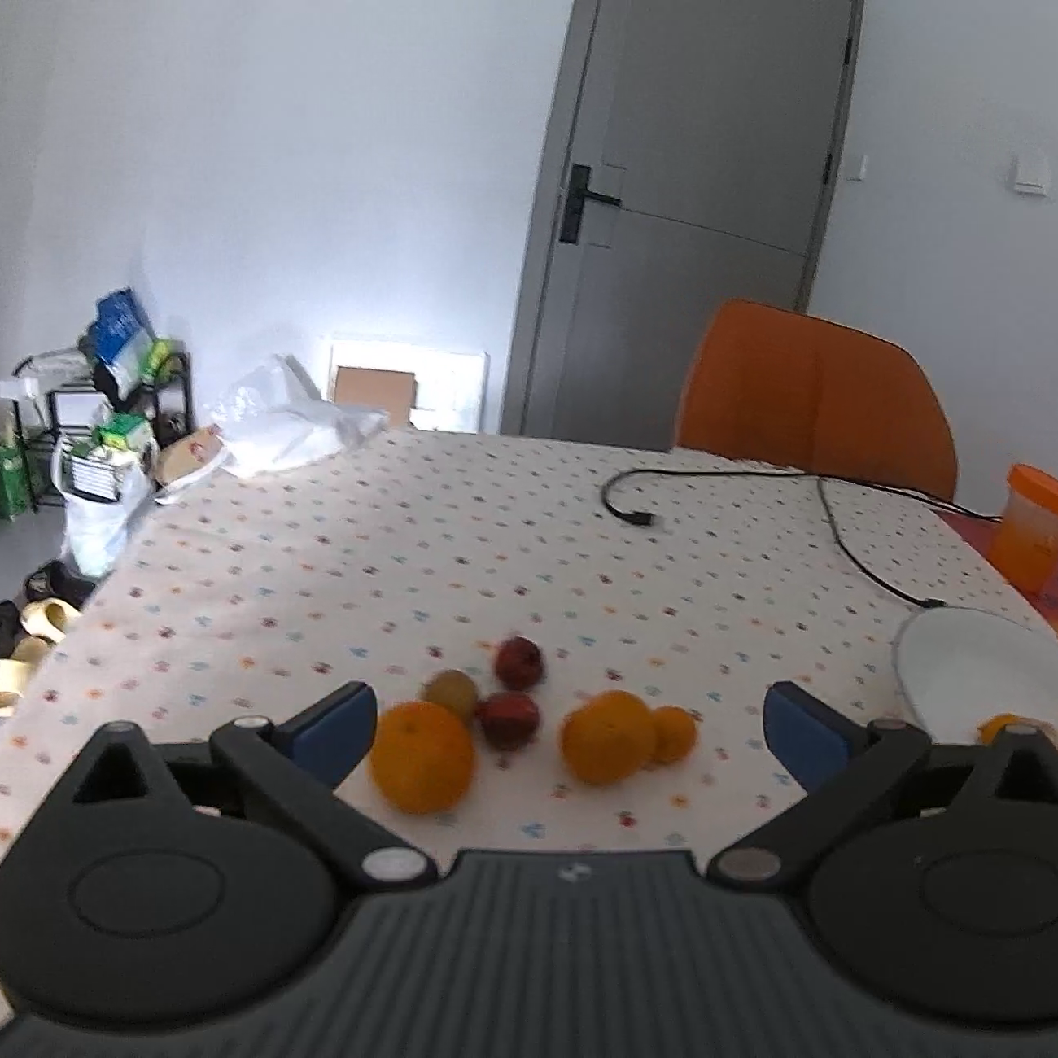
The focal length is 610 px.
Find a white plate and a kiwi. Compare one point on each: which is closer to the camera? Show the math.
White plate: pixel (988, 660), depth ≈ 32.3 cm
Kiwi: pixel (451, 690), depth ≈ 23.9 cm
Compare the depths: 23.9 < 32.3
Answer: kiwi
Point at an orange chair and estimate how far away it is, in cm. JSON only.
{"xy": [817, 408], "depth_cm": 82.7}
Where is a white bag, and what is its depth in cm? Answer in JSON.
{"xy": [288, 428], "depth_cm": 42.3}
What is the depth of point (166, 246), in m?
1.333
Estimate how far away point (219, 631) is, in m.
0.264
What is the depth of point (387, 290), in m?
1.548
